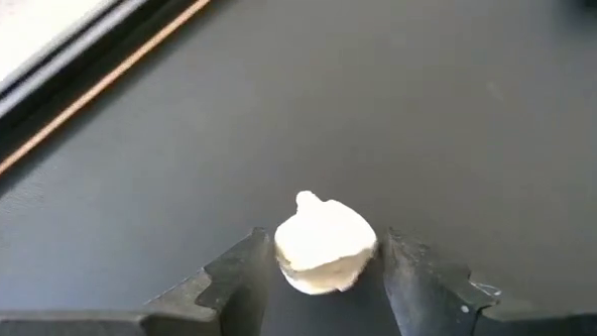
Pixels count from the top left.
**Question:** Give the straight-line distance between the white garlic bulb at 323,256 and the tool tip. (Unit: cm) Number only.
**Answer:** 0.8

